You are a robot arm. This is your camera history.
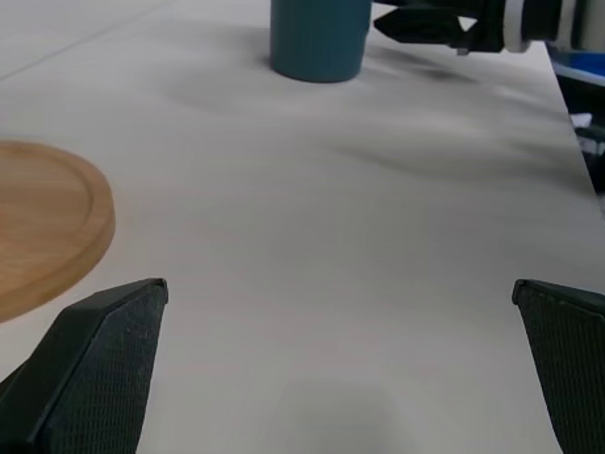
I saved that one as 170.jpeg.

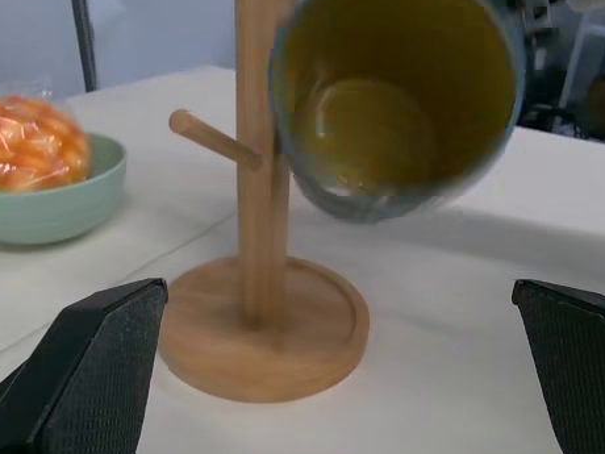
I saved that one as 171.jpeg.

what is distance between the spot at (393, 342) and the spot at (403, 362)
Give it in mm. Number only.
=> 17
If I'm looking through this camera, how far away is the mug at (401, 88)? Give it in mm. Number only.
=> 222
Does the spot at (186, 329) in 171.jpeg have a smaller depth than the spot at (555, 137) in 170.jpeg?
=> yes
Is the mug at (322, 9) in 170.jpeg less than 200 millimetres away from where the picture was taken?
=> no
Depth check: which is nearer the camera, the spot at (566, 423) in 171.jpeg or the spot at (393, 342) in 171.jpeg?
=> spot at (566, 423) in 171.jpeg
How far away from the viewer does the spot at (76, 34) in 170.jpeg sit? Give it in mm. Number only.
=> 445
